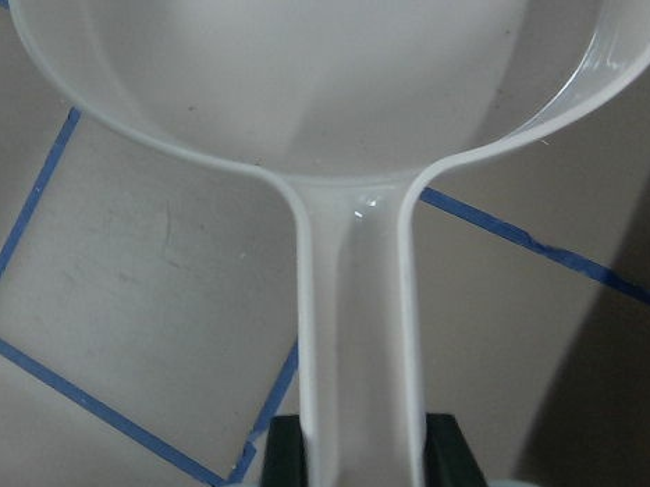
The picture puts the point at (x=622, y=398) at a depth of thirty-nine centimetres.
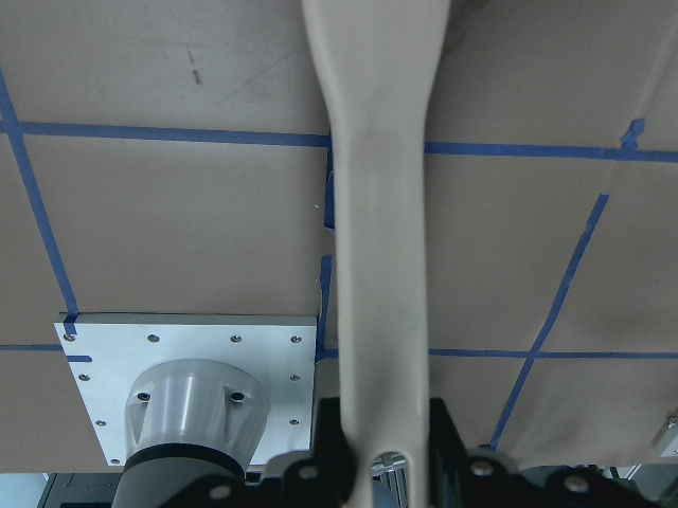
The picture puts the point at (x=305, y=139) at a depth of thirty-eight centimetres.
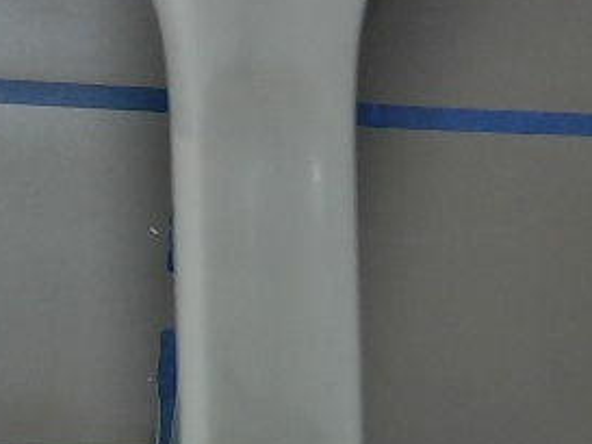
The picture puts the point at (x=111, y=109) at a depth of thirty-nine centimetres.
